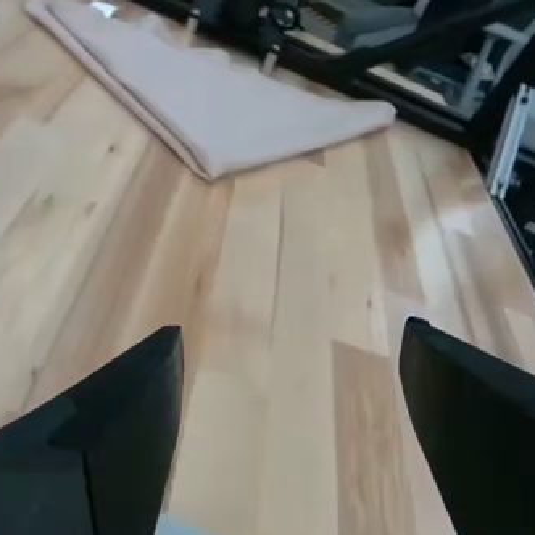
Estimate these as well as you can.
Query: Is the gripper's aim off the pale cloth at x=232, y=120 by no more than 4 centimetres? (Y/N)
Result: Y.
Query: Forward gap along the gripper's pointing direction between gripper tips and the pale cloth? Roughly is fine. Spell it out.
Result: Forty-two centimetres.
